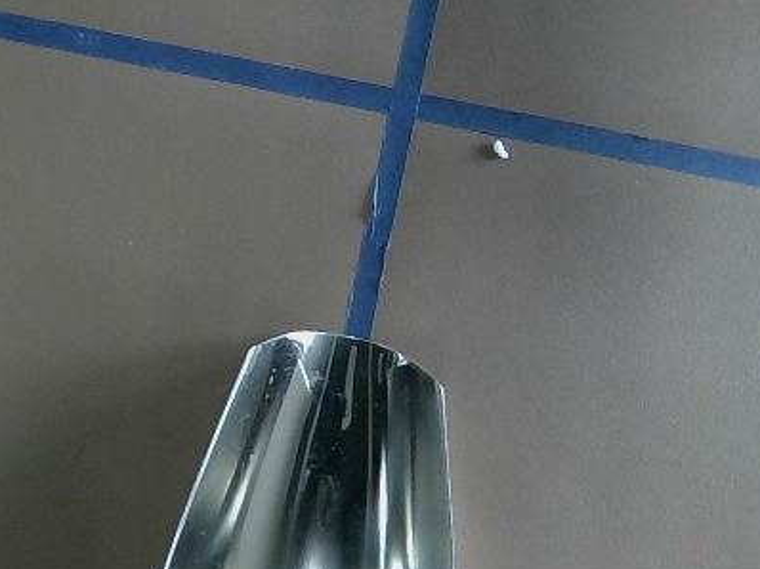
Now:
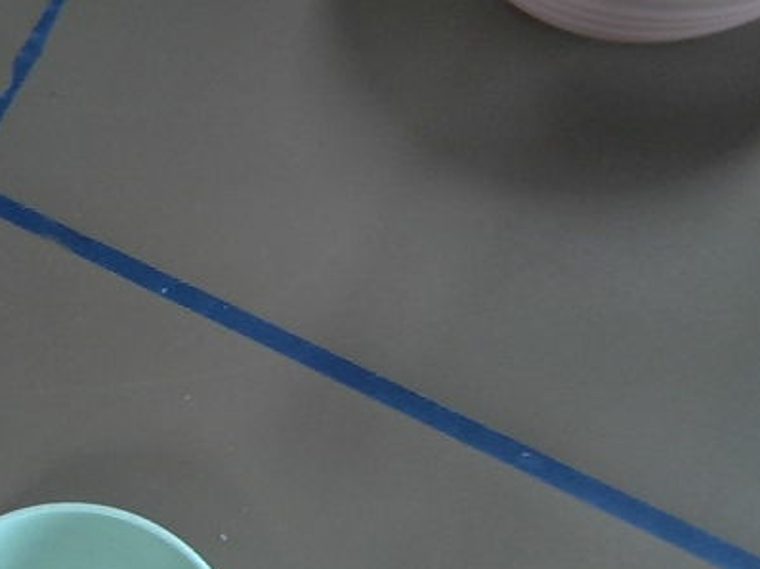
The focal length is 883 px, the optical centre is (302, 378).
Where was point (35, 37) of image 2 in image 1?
out of view
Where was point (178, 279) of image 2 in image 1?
out of view
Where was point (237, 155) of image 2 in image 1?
out of view
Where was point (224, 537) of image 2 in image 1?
out of view
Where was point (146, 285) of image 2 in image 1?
out of view
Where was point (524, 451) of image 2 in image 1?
[78, 33]
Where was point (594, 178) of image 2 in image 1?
out of view
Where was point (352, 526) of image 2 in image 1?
out of view
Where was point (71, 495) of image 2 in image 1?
out of view
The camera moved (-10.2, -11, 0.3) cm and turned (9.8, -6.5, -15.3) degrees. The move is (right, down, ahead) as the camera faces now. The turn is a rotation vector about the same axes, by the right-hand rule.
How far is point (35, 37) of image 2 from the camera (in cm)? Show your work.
Same point in image 1: out of view, so can't triangulate
Depth ≈ 40.3 cm
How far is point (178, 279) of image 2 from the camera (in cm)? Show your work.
Same point in image 1: out of view, so can't triangulate
Depth ≈ 37.2 cm
